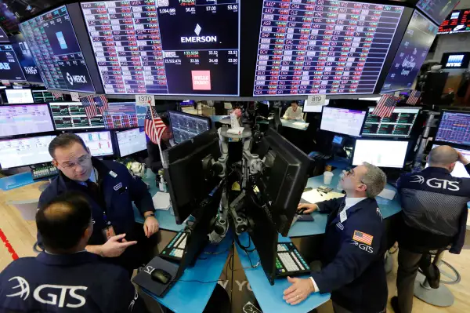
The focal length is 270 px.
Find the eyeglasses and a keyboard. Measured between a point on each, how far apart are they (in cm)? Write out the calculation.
Eyeglasses: at (78, 162), depth ≈ 143.4 cm
Keyboard: at (290, 260), depth ≈ 141.3 cm
Difference in the image plane ≈ 124.6 cm
Depth difference = 143.4 - 141.3 = 2.1 cm
Straight-line distance = √(difference in the image plane² + depth difference²) = √(124.6² + 2.1²) = 124.6 cm
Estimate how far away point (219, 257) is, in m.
1.48
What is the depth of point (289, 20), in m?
1.29
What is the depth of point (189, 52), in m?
1.34
